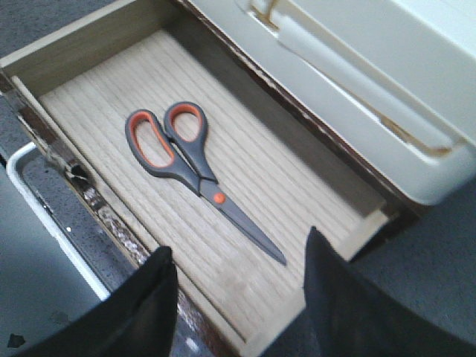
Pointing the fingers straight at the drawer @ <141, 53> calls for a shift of 10 centimeters to the left and 5 centimeters up.
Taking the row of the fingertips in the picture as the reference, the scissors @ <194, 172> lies above it.
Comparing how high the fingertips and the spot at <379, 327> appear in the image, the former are higher.
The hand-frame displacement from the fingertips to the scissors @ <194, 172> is 4 centimeters to the left, 4 centimeters down and 20 centimeters forward.
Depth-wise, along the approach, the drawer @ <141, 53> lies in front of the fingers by 30 centimeters.
